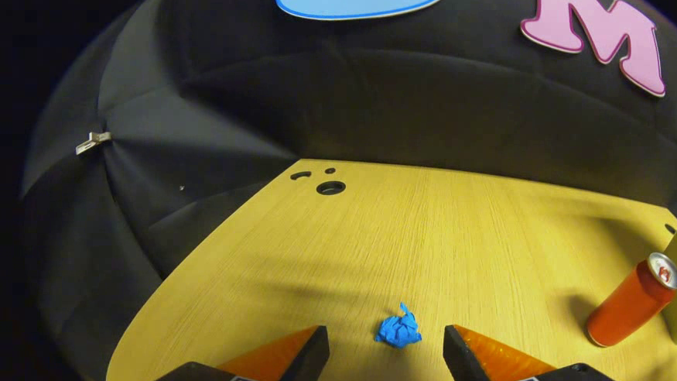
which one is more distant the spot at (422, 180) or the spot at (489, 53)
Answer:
The spot at (422, 180)
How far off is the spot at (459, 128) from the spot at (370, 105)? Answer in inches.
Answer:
6 inches
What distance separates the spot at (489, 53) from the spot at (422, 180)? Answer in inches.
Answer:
11 inches
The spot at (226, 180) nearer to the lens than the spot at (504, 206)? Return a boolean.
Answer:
False
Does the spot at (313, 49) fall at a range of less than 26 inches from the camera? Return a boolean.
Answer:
True
